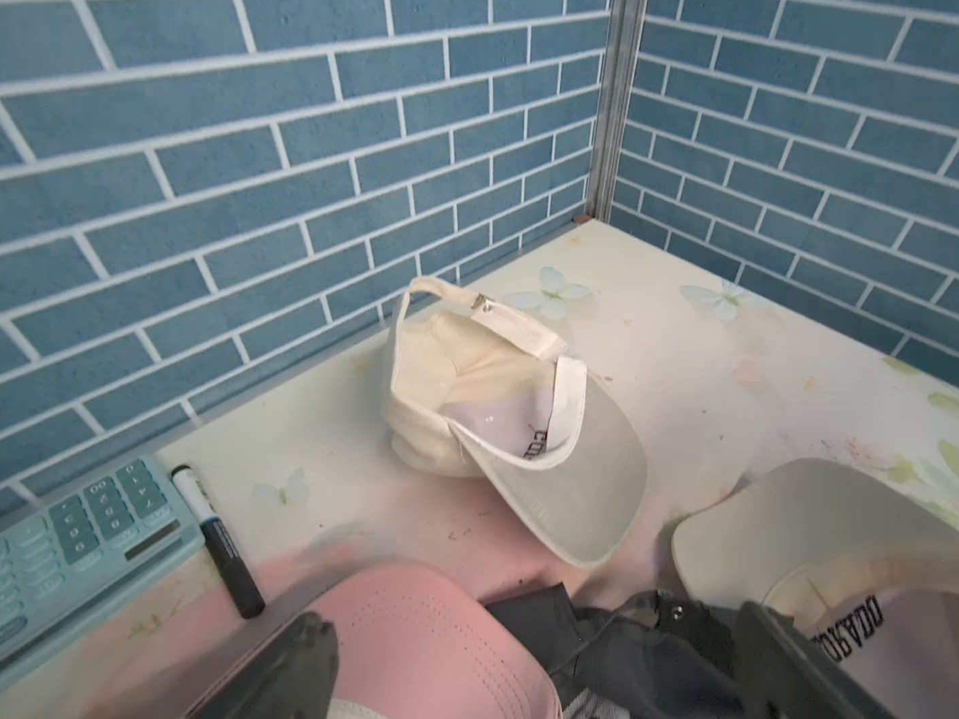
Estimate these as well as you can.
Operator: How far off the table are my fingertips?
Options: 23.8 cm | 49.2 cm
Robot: 23.8 cm
